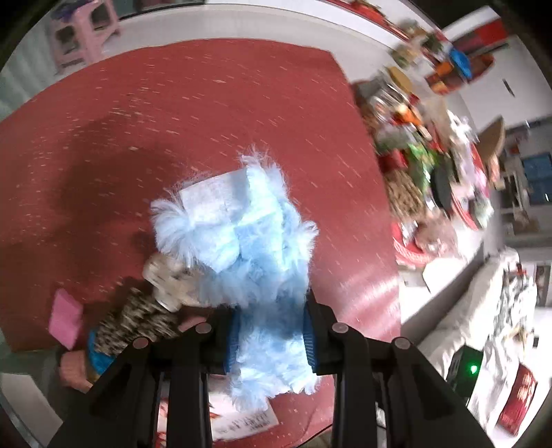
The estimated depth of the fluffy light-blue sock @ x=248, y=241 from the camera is 10 cm.
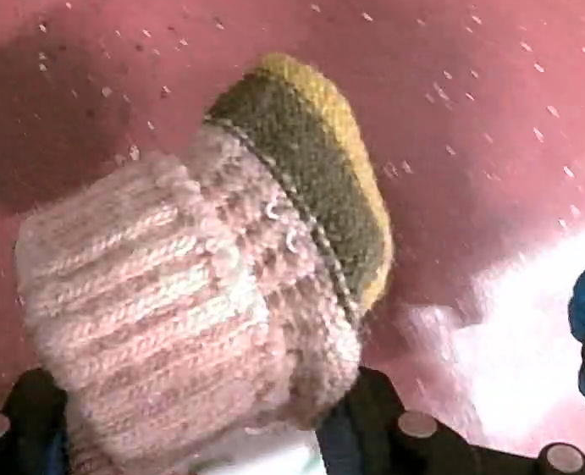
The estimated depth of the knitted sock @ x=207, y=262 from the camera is 9 cm.
